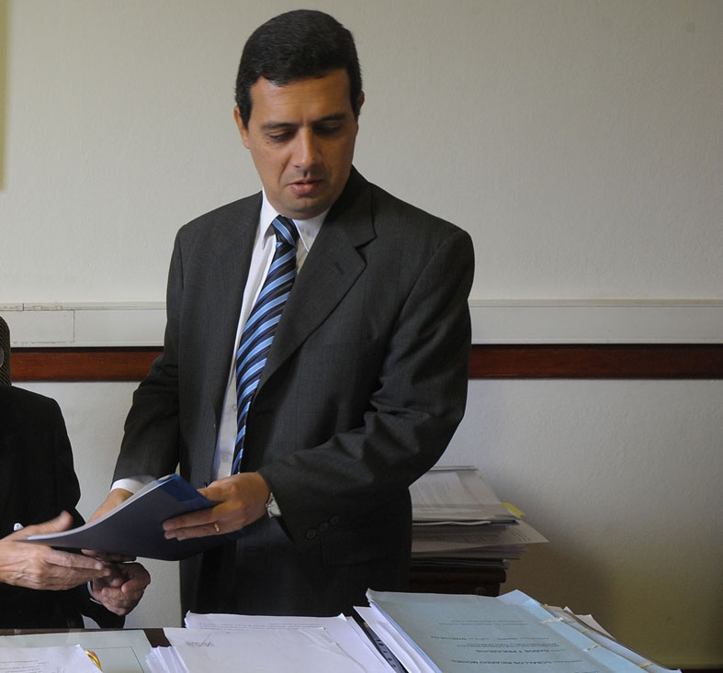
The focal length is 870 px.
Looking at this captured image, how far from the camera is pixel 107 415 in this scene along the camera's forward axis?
7.95 ft

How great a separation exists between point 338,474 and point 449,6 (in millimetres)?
1562

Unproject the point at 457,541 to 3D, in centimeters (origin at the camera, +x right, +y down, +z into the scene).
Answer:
(24, 50, 212)

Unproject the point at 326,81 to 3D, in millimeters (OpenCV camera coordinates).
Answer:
(-55, -403, 1365)

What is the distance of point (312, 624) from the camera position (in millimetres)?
1160

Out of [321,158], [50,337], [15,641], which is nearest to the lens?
[15,641]

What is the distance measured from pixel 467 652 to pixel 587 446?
164cm

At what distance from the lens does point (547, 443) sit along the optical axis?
2.58m

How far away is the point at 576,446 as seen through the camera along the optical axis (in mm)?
2582

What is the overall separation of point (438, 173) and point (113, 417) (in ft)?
3.76

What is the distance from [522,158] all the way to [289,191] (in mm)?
1219

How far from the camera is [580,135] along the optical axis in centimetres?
249

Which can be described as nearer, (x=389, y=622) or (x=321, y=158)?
(x=389, y=622)

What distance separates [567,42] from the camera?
245 cm

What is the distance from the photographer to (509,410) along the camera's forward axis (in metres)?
2.55

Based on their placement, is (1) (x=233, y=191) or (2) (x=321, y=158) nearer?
(2) (x=321, y=158)

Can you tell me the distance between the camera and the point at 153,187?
2387 mm

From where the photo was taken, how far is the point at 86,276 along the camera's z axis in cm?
238

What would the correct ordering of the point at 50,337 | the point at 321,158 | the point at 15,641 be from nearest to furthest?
the point at 15,641 → the point at 321,158 → the point at 50,337

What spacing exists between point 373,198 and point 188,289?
0.38m

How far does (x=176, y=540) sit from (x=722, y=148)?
203 cm

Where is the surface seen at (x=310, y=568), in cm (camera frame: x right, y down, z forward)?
(-9, 40, 149)
